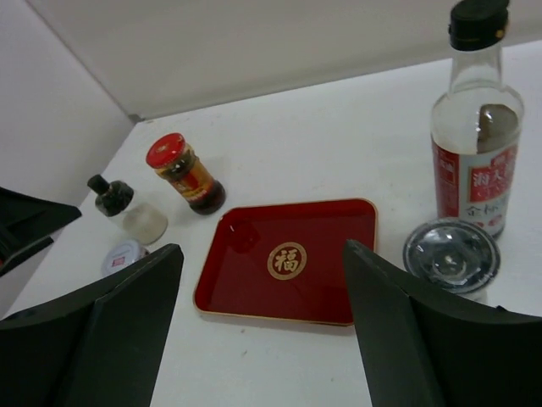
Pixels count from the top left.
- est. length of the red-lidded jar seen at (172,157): 0.144 m
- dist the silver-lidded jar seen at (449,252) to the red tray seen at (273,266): 0.250 m
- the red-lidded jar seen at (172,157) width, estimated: 0.055 m
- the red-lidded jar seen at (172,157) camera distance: 0.470 m
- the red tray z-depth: 0.447 m
